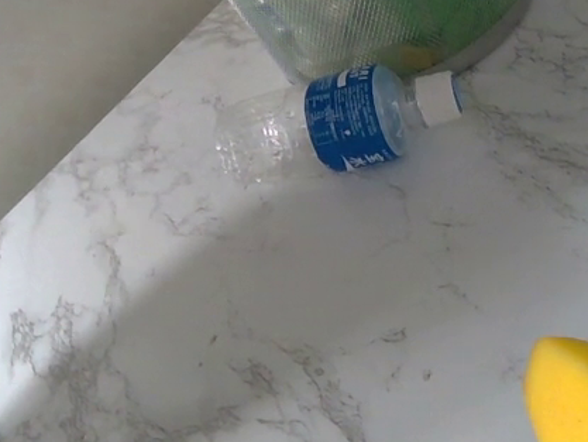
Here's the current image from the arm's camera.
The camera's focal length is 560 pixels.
Could a hand that only just wraps around the blue-capped bottle seen at (351, 120) manage to wrap around the white cap seen at (436, 89)?
yes
Which word should not go in the gap of 'in real life, the white cap seen at (436, 89) is ___ than the blue-capped bottle seen at (351, 120)', smaller or bigger?
bigger
Moving the white cap seen at (436, 89) away from the photo's centre by pushing: which side is the pusher on, right or left?
left
